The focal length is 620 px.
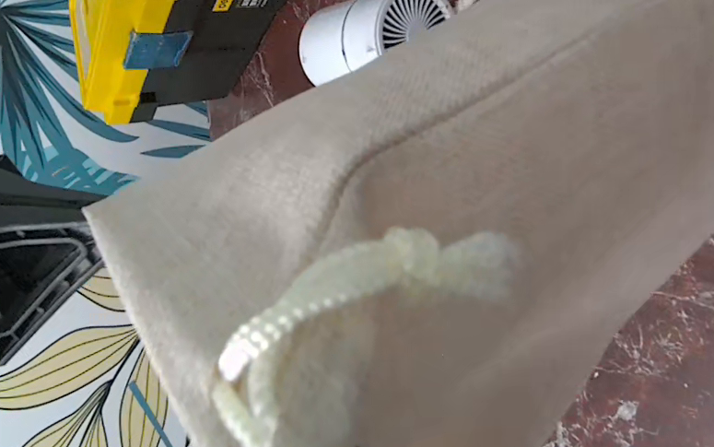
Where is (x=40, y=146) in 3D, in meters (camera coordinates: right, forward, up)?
(-0.432, 0.811, 0.099)

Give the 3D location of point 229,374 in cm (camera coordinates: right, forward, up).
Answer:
(-1.7, 8.4, -1.7)

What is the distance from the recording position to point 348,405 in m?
0.08

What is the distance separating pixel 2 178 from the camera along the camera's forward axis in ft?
0.73

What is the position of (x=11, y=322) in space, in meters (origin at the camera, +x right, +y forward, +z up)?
(-0.130, 0.234, -0.033)

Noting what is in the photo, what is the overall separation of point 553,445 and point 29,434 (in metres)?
0.66

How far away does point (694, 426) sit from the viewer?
33.3 cm

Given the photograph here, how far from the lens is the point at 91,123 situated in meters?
0.84

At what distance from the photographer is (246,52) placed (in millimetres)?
675

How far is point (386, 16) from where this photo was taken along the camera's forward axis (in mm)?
380

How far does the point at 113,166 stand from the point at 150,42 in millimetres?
350

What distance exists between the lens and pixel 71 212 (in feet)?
0.69

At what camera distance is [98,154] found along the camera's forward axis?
2.784 feet

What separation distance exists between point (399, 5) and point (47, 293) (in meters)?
0.26

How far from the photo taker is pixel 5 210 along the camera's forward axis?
211 mm
